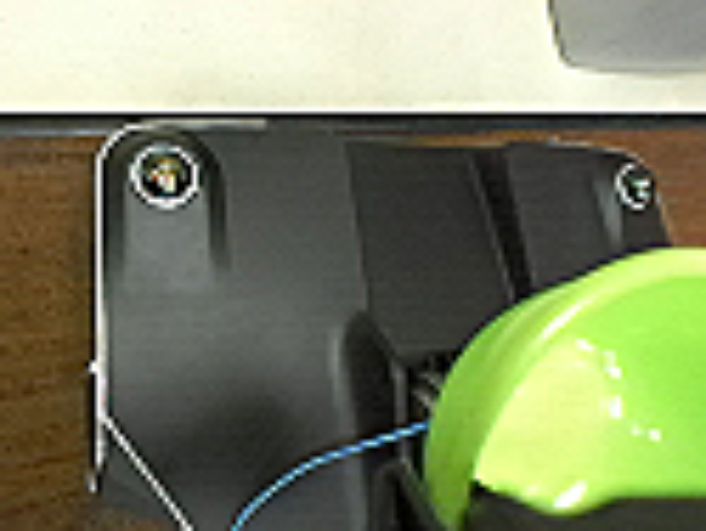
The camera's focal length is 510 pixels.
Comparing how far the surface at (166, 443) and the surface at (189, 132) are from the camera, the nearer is the surface at (166, 443).
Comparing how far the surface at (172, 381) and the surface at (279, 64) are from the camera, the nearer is the surface at (172, 381).
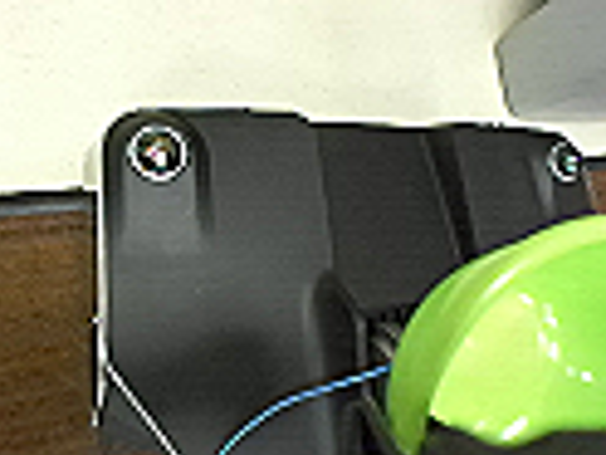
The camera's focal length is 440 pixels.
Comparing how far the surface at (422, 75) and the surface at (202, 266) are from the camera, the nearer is the surface at (202, 266).
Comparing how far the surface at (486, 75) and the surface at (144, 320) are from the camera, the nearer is the surface at (144, 320).
